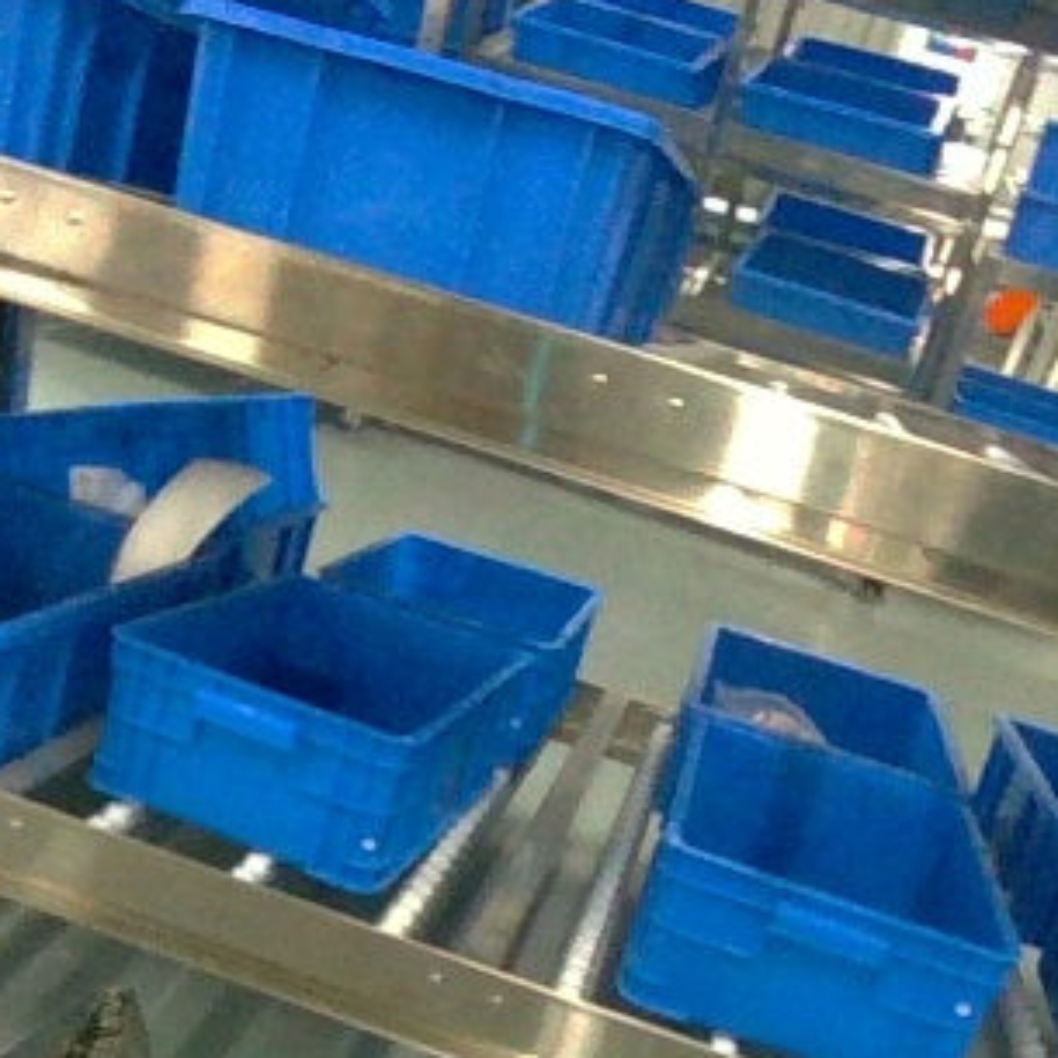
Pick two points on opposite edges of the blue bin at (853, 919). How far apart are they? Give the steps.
Physical size ≈ 32.2 cm
Edges: (655, 854), (1007, 971)
Apparent size = sqrt((1007 - 655)^2 + (971 - 854)^2) = 371 px
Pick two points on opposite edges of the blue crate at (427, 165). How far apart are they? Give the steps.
Physical size ≈ 14.9 cm
Edges: (397, 273), (456, 63)
Apparent size = sqrt((456 - 397)^2 + (273 - 63)^2) = 218 px
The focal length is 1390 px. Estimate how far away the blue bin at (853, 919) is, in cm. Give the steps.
Distance from the camera = focal length * physical size / apparent size = 1390 * 32.2 / 371 = 120.6 cm
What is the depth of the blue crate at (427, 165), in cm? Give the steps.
Distance from the camera = focal length * physical size / apparent size = 1390 * 14.9 / 218 = 95.0 cm
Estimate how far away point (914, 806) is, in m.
1.600
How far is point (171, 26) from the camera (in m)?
1.121
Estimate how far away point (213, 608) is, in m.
1.515
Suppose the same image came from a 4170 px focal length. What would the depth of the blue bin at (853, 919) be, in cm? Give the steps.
Distance from the camera = focal length * physical size / apparent size = 4170 * 32.2 / 371 = 361.9 cm
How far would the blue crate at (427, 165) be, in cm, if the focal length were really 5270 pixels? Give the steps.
Distance from the camera = focal length * physical size / apparent size = 5270 * 14.9 / 218 = 360.2 cm
